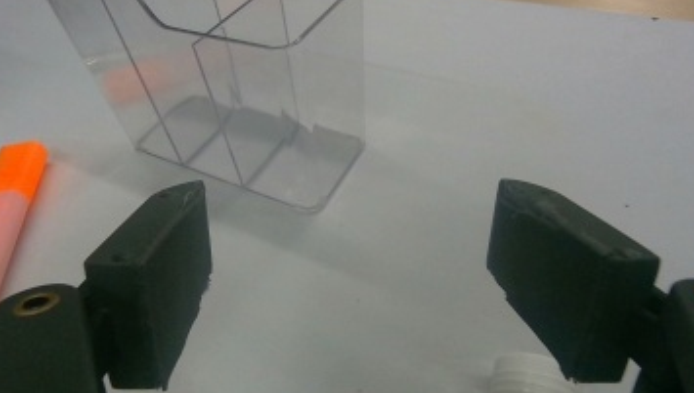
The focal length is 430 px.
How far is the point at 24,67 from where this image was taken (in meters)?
0.317

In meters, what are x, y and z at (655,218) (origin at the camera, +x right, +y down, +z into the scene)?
(0.135, 0.010, 0.193)

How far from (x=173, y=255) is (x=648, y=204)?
0.207 metres

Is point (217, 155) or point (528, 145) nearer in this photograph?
point (217, 155)

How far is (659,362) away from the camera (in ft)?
0.225

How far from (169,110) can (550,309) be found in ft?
0.578

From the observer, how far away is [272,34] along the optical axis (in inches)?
7.79

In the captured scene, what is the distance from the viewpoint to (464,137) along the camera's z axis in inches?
9.20

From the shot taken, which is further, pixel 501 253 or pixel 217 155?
pixel 217 155

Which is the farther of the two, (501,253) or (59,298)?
(501,253)

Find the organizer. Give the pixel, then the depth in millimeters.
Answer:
(229, 85), 161 millimeters

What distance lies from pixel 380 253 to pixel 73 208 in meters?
0.162

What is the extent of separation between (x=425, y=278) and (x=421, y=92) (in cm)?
12.8

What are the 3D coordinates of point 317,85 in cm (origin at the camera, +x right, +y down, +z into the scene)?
(-1.2, -4.3, 16.5)

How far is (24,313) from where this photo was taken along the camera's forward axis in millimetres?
60

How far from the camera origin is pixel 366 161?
0.741ft

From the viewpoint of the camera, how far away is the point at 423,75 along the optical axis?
274 millimetres

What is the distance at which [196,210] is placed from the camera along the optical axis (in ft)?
0.290
